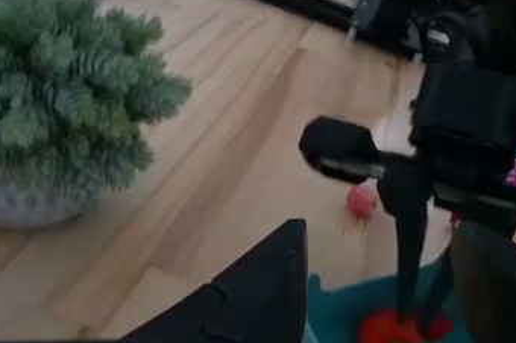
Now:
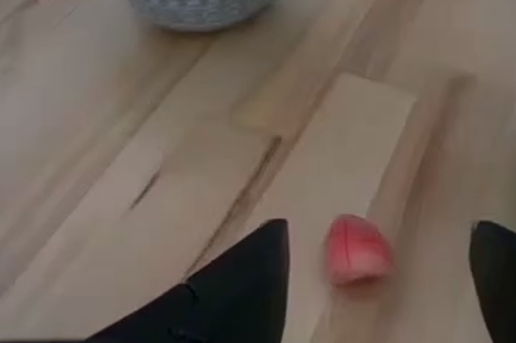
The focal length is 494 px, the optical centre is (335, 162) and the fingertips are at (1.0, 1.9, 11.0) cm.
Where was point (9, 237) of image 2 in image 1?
out of view
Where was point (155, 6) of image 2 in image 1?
out of view
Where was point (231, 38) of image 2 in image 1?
[51, 235]
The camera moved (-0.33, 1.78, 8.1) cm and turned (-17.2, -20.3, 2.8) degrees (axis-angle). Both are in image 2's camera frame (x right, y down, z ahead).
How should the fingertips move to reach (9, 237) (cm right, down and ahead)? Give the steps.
Same point in image 1: out of view, so can't triangulate
Depth ≈ 19.0 cm
Right of the camera ≈ -12.7 cm
Down from the camera ≈ 2.9 cm
Offset = (right, down, depth) - fingertips = (-12.7, 2.9, 19.0) - (1.0, 1.9, 11.0) = (-13.7, 1.0, 8.0) cm
Would closing now pinch that exact spot? no
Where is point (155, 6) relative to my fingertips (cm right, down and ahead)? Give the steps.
Same point in image 1: out of view, so can't triangulate
Depth ≈ 23.7 cm
Right of the camera = (x - centre x) × depth / focal length = (155 - 335) × 23.7 / 494 = -8.6 cm
Down from the camera = (y - centre y) × depth / focal length = (6 - 162) × 23.7 / 494 = -7.5 cm
Offset = (right, down, depth) - fingertips = (-8.6, -7.5, 23.7) - (1.0, 1.9, 11.0) = (-9.6, -9.4, 12.7) cm
Would closing now pinch that exact spot? no
